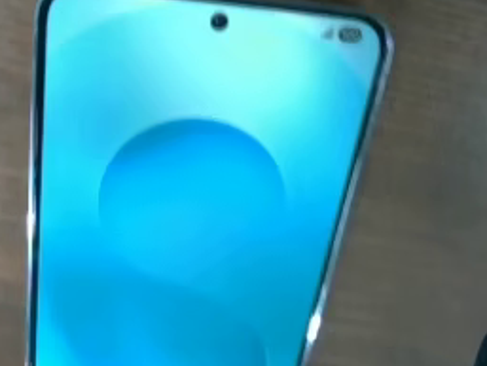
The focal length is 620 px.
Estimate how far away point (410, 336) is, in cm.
16.7
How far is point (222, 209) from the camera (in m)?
0.139
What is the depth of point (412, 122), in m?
0.140
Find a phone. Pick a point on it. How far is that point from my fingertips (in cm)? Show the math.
Where the fingertips would meet: at (179, 361), depth ≈ 9.5 cm
Phone: at (207, 97), depth ≈ 12.8 cm
Ahead = object depth - fingertip depth = 12.8 - 9.5 = 3.3 cm
Right of the fingertips ≈ 0.6 cm
Down from the fingertips ≈ -4.3 cm
Distance = √(ahead² + right² + down²) = √(3.3² + 0.6² + (-4.3)²) = 5.5 cm
